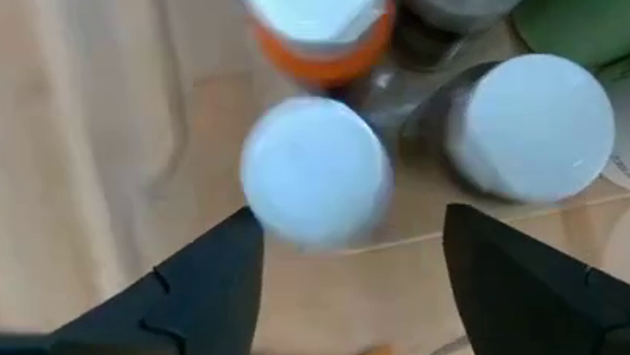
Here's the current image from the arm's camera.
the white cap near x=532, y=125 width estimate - 27 mm.
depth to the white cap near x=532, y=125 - 91 mm.
